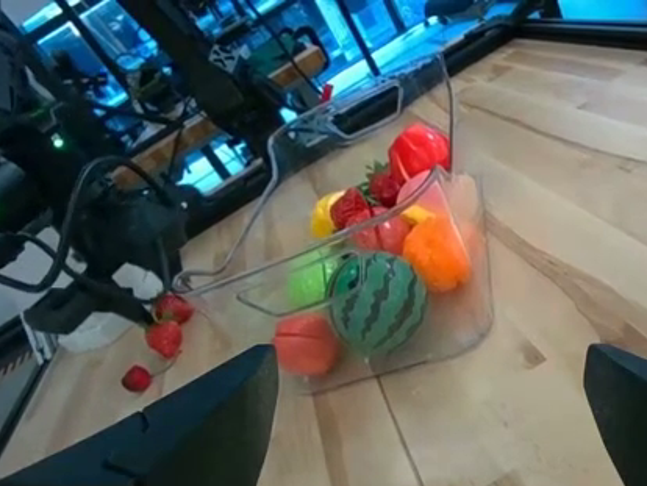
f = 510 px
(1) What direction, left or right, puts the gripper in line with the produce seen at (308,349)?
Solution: left
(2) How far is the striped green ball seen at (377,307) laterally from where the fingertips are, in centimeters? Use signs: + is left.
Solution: 2.3
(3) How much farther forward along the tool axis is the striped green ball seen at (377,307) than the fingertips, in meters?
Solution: 0.169
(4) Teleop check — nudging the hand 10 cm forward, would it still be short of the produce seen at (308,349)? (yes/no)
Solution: Yes
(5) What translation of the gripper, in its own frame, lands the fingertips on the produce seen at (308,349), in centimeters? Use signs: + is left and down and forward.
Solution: (6.7, 9.5, 18.6)
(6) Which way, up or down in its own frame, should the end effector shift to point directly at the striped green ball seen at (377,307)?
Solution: down
